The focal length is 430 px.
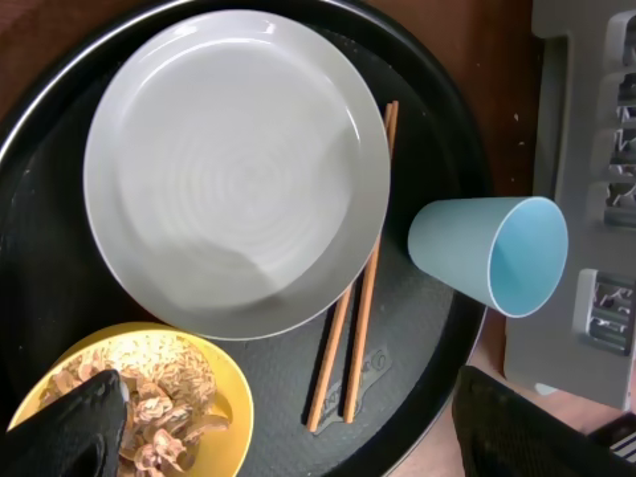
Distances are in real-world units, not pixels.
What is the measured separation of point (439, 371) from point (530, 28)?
303 mm

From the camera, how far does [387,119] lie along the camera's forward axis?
30.4 centimetres

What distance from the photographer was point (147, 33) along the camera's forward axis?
0.211m

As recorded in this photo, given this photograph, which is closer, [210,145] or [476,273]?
[210,145]

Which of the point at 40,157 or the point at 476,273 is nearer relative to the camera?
the point at 40,157

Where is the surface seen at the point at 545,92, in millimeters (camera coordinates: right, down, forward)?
(196, -127, 383)

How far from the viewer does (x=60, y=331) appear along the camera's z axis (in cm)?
22.4

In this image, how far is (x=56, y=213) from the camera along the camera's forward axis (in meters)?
0.214

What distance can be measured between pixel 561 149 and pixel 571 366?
18.5 centimetres

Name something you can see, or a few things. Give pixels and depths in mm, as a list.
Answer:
- round black tray (15, 265): 209 mm

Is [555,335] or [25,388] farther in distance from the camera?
[555,335]

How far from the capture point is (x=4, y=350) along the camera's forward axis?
21.2cm

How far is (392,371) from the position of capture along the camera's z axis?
356 mm

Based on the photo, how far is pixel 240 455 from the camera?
241mm

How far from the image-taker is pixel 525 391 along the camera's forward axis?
1.505 ft

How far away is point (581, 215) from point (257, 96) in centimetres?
27.8

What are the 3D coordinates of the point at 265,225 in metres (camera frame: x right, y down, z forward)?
(-0.034, -0.008, 0.274)

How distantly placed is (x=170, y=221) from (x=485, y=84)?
27.5 centimetres
